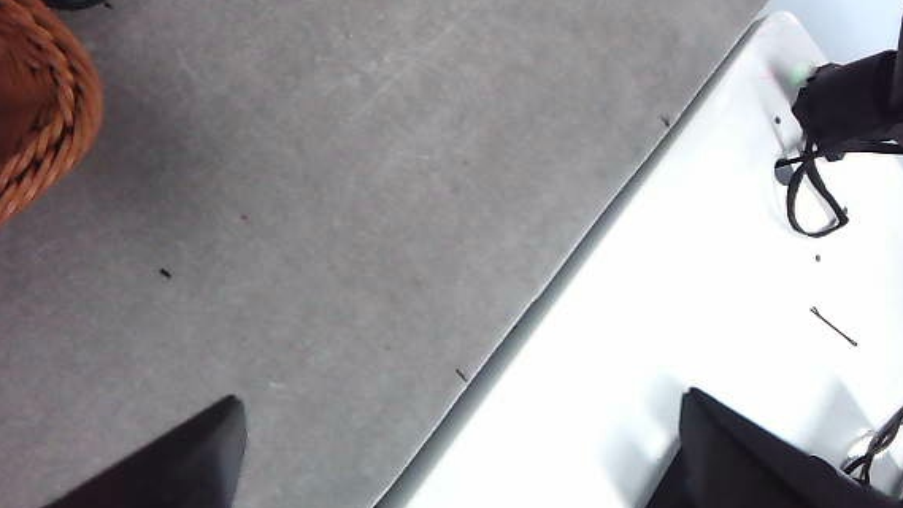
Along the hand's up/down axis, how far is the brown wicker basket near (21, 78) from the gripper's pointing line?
A correction of 3.4 centimetres up.
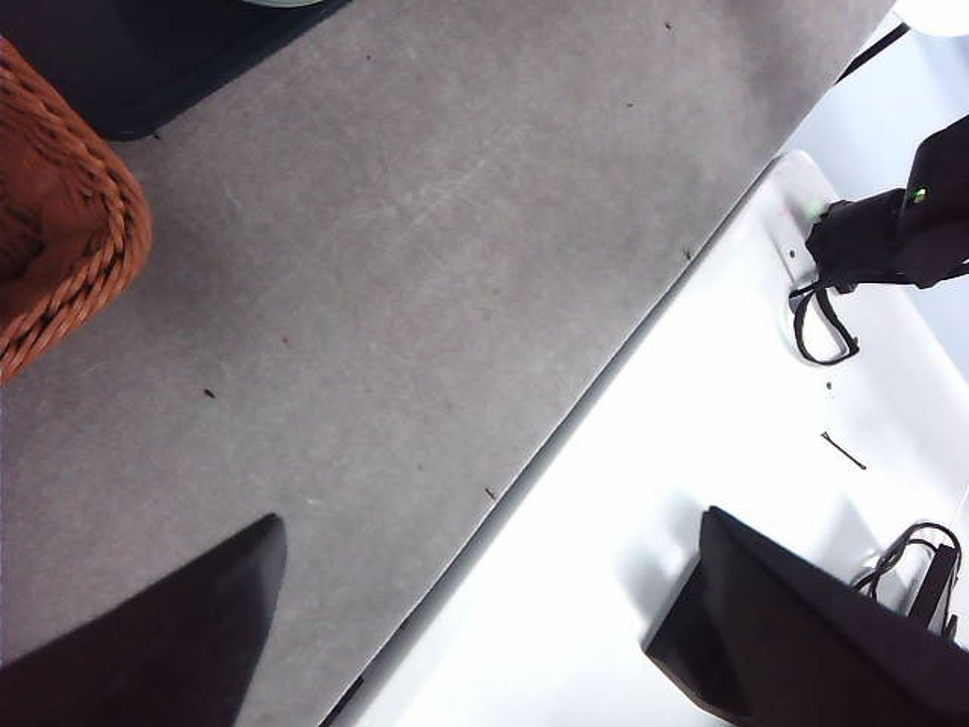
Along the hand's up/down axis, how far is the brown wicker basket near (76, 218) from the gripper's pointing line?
A correction of 3.1 centimetres up.
